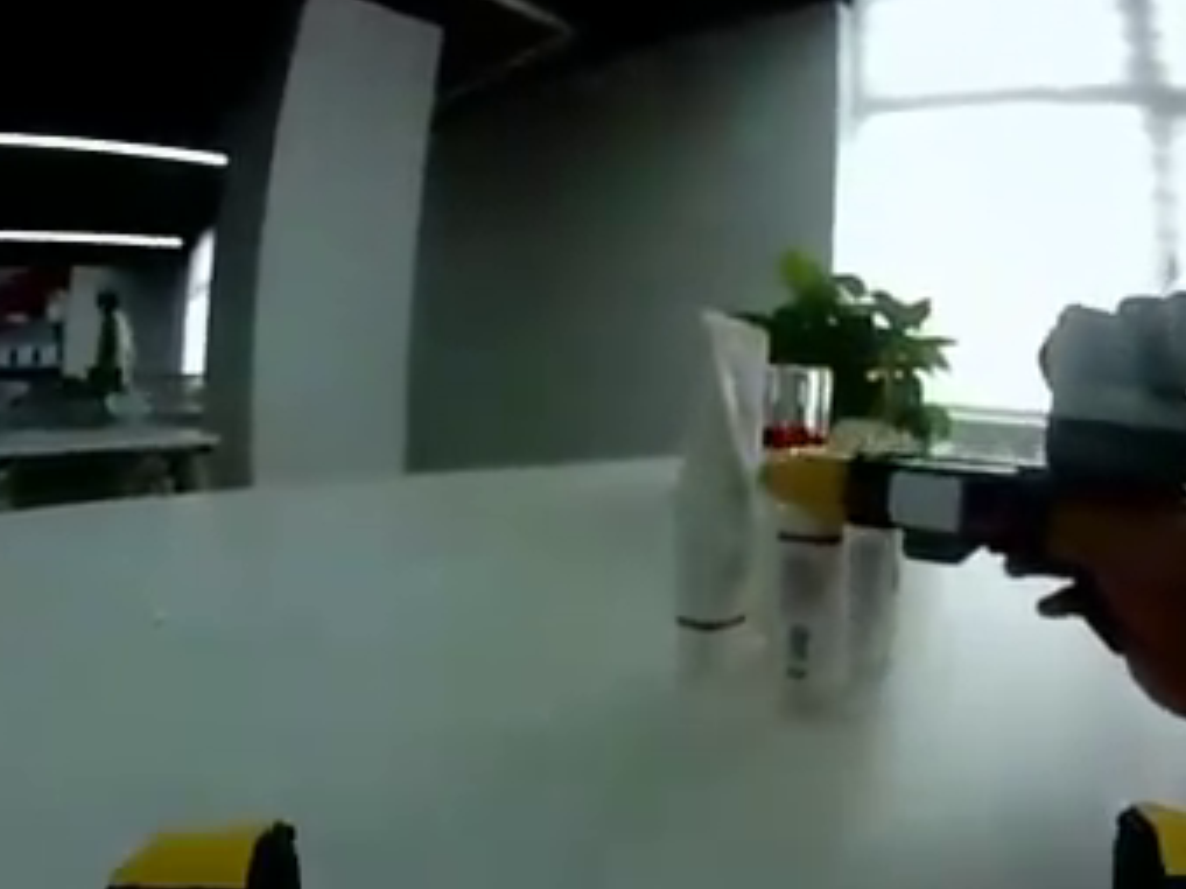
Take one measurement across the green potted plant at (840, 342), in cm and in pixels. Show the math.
Actual size: about 26.8 cm
Edge pixels: (756, 312), (930, 376)
Size in the image = sqrt((930 - 756)^2 + (376 - 312)^2) = 185 px
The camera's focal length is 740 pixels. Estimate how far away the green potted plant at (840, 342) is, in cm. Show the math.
Depth = focal length * actual size / size in the image = 740 * 26.8 / 185 = 107.2 cm
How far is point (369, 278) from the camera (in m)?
2.66
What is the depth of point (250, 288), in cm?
232.5
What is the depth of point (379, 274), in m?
2.69
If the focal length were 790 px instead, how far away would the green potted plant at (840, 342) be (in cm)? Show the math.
Depth = focal length * actual size / size in the image = 790 * 26.8 / 185 = 114.4 cm
